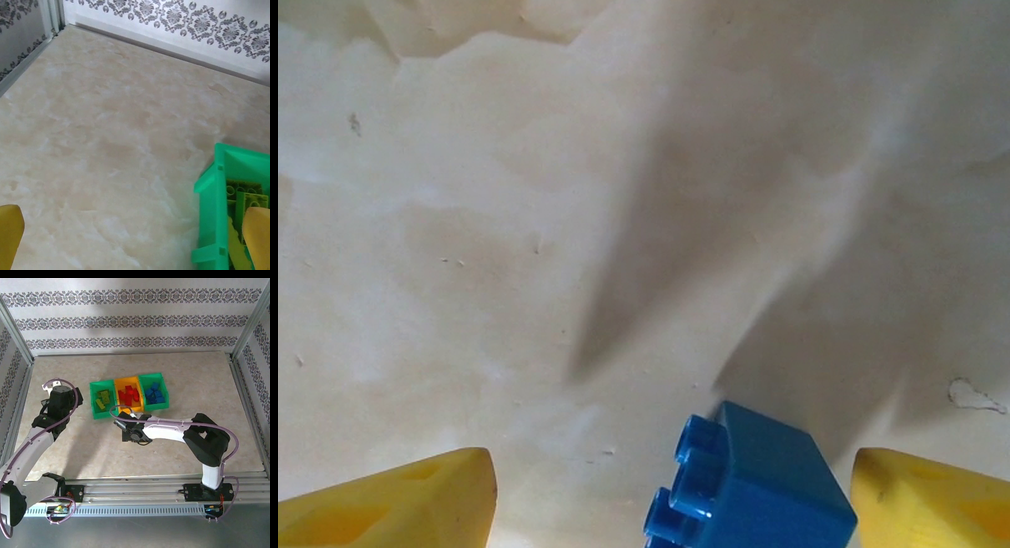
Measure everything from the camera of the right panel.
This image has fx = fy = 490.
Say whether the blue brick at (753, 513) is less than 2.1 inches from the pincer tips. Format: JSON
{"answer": true}

